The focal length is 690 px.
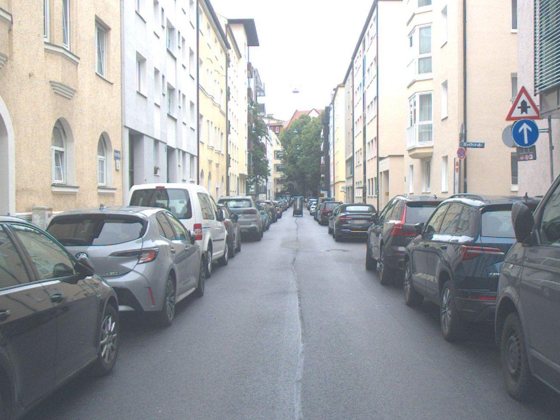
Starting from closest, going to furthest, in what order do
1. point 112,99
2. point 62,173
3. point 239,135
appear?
point 62,173, point 112,99, point 239,135

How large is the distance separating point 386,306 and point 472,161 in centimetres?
1579

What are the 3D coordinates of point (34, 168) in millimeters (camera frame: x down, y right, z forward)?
(-869, -5410, 15524)

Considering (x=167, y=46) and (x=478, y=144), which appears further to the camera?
(x=167, y=46)

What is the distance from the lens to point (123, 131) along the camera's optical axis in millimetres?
23461

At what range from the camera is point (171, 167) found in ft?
110

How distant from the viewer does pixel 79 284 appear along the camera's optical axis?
548 cm

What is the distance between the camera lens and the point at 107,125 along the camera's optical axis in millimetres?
21544

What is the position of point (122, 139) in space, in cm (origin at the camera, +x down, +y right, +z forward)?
(-224, -524, 2327)

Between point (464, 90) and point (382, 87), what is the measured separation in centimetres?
2274

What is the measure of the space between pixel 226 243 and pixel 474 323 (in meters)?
8.98

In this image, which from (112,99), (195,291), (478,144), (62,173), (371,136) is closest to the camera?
(195,291)

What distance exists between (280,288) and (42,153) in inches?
283

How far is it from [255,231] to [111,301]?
20493 mm

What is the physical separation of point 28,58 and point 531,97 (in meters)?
11.0

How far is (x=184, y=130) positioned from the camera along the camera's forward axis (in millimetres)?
35553

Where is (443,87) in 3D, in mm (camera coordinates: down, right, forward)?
(-4713, 6581, 27486)

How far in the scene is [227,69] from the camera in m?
60.2

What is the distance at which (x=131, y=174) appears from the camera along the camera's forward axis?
85.9ft

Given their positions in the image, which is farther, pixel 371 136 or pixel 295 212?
pixel 295 212

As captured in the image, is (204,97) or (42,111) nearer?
(42,111)

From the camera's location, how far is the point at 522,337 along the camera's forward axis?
543 cm

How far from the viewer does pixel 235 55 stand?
66.5 meters
